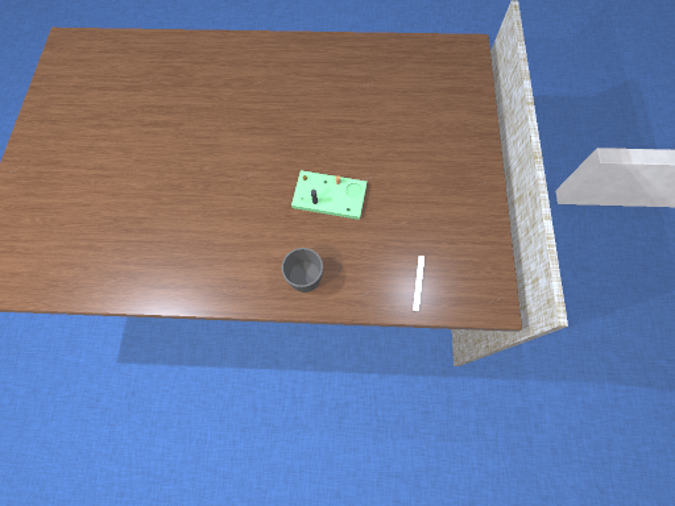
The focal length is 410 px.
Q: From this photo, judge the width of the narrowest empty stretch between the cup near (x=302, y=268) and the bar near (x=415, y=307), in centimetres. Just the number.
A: 23.2
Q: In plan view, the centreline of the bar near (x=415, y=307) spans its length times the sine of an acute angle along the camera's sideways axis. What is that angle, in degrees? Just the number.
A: 13
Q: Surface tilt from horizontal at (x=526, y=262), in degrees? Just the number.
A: 90
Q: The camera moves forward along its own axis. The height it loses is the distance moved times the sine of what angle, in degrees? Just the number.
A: 69
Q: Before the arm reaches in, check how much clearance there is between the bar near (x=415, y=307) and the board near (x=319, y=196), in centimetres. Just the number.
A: 18.1
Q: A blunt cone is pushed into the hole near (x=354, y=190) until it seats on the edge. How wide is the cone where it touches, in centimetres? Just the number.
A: 4.4
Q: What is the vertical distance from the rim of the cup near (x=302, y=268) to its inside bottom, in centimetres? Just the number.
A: 7.2
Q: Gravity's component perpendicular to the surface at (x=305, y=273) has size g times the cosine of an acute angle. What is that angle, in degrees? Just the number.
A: 0
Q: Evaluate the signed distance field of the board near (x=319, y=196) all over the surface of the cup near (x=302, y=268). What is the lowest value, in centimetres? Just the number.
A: 13.5
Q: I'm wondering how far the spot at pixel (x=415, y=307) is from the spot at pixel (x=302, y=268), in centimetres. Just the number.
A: 29.8
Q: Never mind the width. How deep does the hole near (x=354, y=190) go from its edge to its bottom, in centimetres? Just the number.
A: 0.5
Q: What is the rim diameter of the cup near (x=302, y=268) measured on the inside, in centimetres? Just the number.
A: 8.9
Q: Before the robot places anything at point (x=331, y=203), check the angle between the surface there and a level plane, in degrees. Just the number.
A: 1
